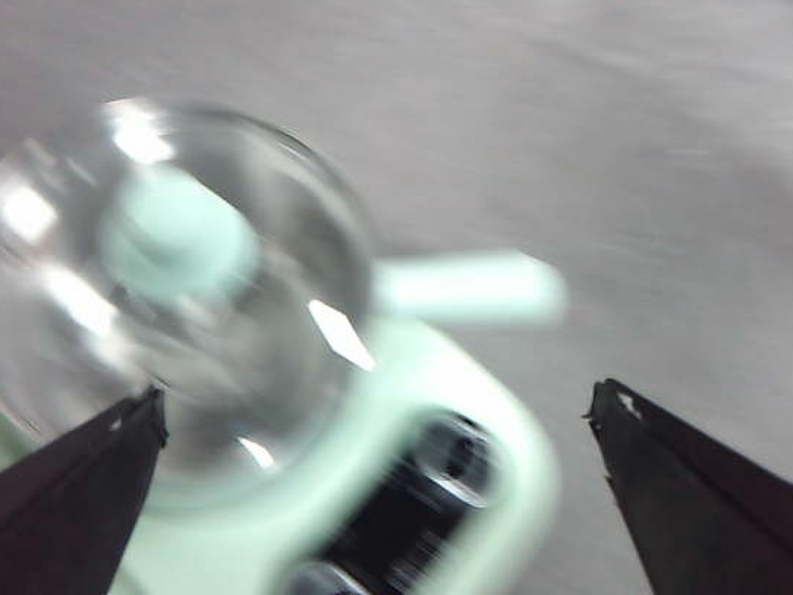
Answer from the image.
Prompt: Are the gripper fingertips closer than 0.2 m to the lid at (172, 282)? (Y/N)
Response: Y

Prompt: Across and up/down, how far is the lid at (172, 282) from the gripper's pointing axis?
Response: left: 0.074 m and down: 0.023 m

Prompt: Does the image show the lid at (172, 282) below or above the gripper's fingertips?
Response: above

